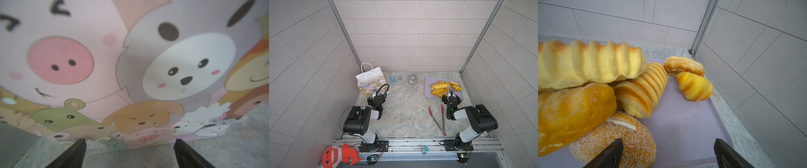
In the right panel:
> I need to know whether the spiral roll @ x=642, y=93 is less than 10 centimetres from the hand's fingertips.
Yes
> The crumb-coated bun @ x=631, y=138 is on the left or the right of the end effector? Tell me briefly.
left
> tcp to the crumb-coated bun @ x=631, y=138 along the approach axis, how far
Tell me briefly.
1.3 centimetres ahead.
